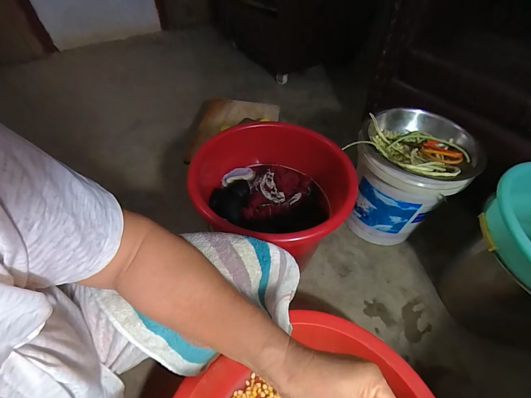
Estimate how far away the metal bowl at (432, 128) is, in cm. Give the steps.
Endpoints: (369, 117), (480, 172)
Actual span ~ 32.7 cm
Span in the image = sqrt((480 - 369)**2 + (172 - 117)**2) = 124 px
Focal length ~ 260 px
Depth = focal length * actual span / span in the image = 260 * 32.7 / 124 = 68.6 cm
